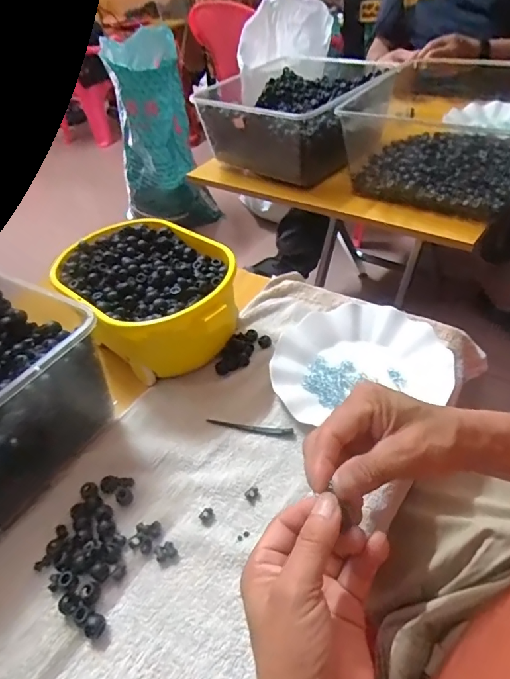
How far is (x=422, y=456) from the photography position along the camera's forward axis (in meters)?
0.299

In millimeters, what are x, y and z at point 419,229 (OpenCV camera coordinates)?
(260, -173, 718)

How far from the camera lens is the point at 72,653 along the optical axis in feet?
1.112

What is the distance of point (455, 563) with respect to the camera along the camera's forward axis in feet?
1.325

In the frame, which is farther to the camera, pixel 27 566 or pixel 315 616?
pixel 27 566

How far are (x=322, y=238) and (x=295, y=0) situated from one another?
75.0 cm

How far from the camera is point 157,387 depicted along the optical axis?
1.691 ft

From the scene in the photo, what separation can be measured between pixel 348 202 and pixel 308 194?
0.249ft

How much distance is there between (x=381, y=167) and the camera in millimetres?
799

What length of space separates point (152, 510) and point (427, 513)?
25.8cm

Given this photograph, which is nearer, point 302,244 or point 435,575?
point 435,575

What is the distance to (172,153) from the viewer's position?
155.3 centimetres

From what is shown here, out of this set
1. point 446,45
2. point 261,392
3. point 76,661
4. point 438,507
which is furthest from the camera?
point 446,45

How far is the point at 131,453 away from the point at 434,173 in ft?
2.105

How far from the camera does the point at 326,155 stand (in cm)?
79.1

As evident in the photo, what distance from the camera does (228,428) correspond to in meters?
0.463

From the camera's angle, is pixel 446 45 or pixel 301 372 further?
pixel 446 45

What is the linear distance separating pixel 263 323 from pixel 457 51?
0.898 m

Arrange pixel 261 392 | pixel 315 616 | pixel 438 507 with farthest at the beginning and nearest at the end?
1. pixel 261 392
2. pixel 438 507
3. pixel 315 616

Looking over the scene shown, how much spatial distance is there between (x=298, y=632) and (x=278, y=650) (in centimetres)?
1.5

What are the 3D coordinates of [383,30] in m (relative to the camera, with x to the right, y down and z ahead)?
(0.393, -0.945, 1.386)

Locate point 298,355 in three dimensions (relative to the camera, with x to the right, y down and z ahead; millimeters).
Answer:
(49, 18, 514)

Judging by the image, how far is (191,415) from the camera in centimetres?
48.1
